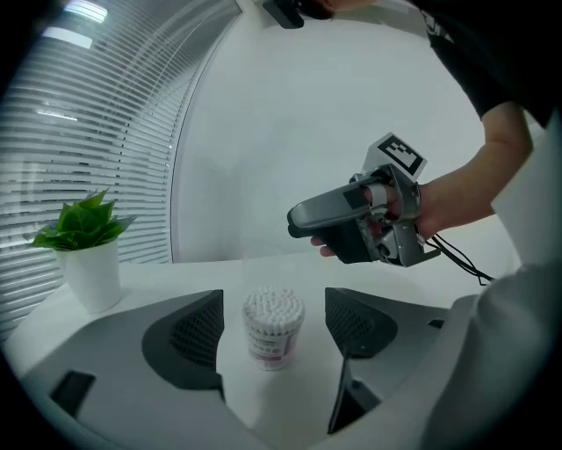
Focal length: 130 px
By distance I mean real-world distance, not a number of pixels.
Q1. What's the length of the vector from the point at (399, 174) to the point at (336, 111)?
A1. 59.7 cm

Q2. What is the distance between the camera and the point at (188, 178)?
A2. 45.5 cm

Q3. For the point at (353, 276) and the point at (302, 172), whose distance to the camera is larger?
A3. the point at (302, 172)

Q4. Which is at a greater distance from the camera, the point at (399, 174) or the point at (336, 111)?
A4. the point at (336, 111)

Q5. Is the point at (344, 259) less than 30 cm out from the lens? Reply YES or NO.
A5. YES

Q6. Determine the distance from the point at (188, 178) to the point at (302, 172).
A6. 47.2 cm

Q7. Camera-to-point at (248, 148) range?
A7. 57.0 cm

